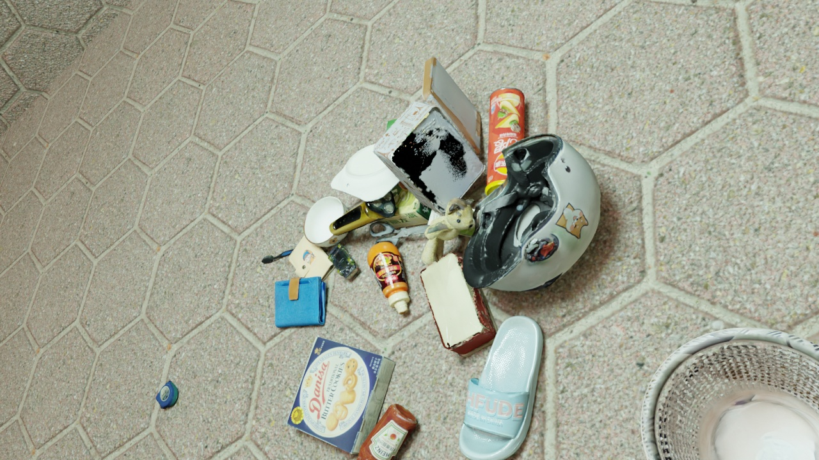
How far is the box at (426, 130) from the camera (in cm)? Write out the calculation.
Opposite edges: (432, 58), (442, 213)
True span ≈ 29.2 cm
Span in pixels = √((442 - 432)² + (213 - 58)²) = 155 px
Focal length ≈ 590 px
Depth = focal length × true span / span in pixels = 590 × 29.2 / 155 = 111.1 cm
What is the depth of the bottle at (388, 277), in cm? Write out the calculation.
Opposite edges: (375, 244), (408, 310)
True span ≈ 14.5 cm
Span in pixels = √((408 - 375)² + (310 - 244)²) = 74 px
Depth = focal length × true span / span in pixels = 590 × 14.5 / 74 = 115.6 cm
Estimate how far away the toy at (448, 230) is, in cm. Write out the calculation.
Opposite edges: (421, 256), (473, 216)
True span ≈ 11.8 cm
Span in pixels = √((473 - 421)² + (256 - 216)²) = 66 px
Depth = focal length × true span / span in pixels = 590 × 11.8 / 66 = 105.5 cm
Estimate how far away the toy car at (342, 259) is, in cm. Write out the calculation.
Opposite edges: (332, 247), (354, 276)
True span ≈ 7.9 cm
Span in pixels = √((354 - 332)² + (276 - 247)²) = 36 px
Depth = focal length × true span / span in pixels = 590 × 7.9 / 36 = 129.5 cm
